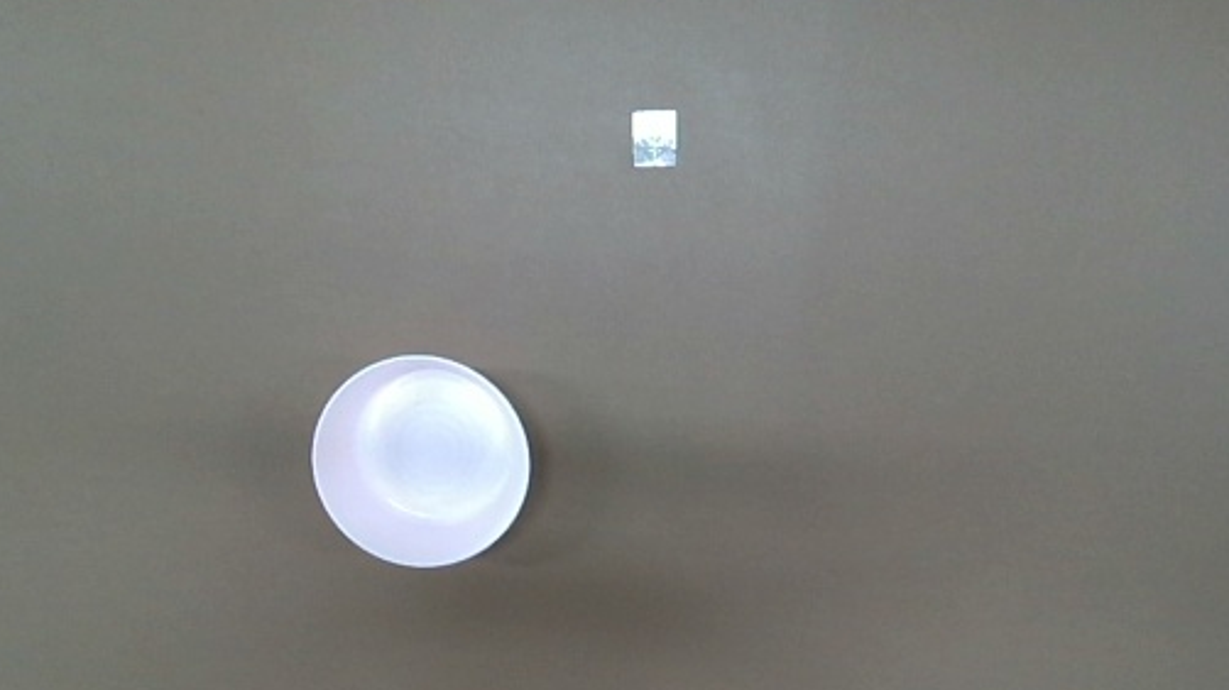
Q: The pink bowl — how wide is it in reality?
A: approximately 12.7 centimeters
Q: What distance separates the small white tag from the camera?
A: approximately 53.3 centimeters
